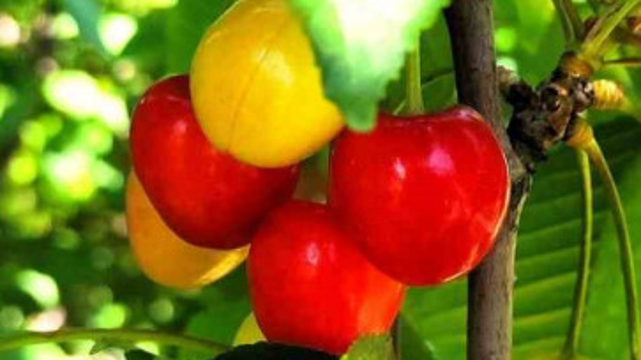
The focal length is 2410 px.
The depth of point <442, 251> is 26.7 cm.
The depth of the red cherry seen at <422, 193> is 26.4 cm.
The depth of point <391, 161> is 26.4 cm.
